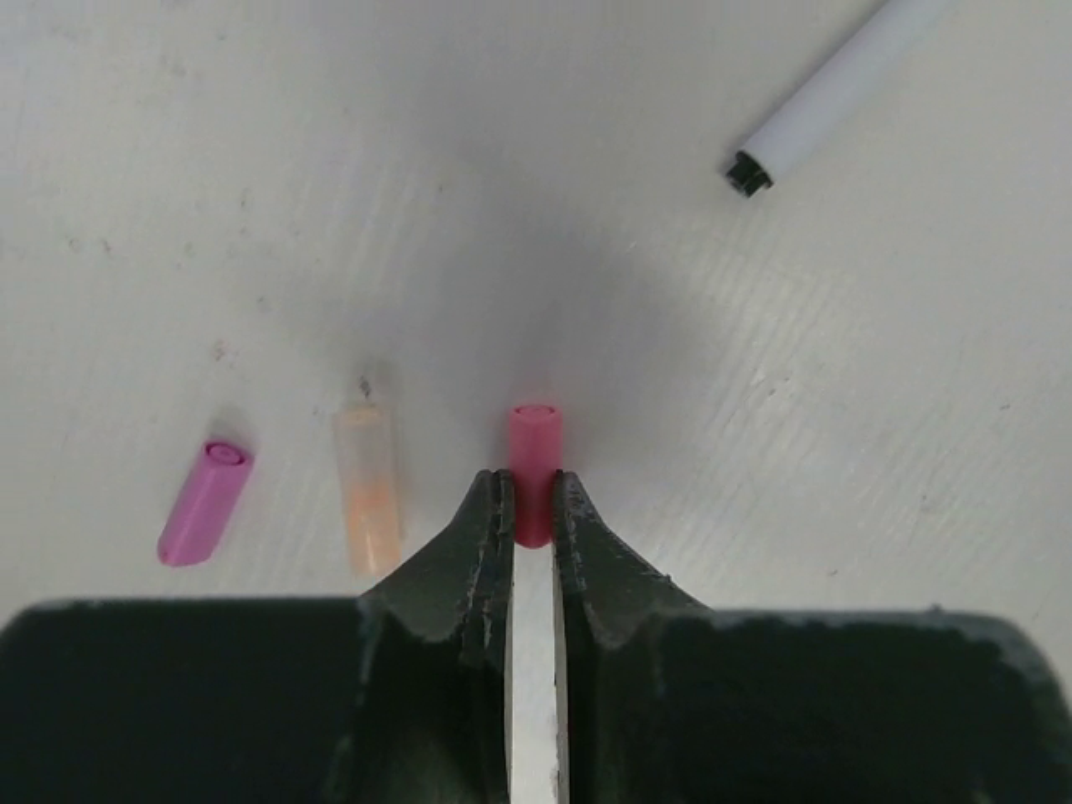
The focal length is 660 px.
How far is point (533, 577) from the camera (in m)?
0.16
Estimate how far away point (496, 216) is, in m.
0.14
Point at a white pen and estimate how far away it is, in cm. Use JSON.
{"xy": [865, 59], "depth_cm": 12.6}
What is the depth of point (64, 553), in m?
0.17
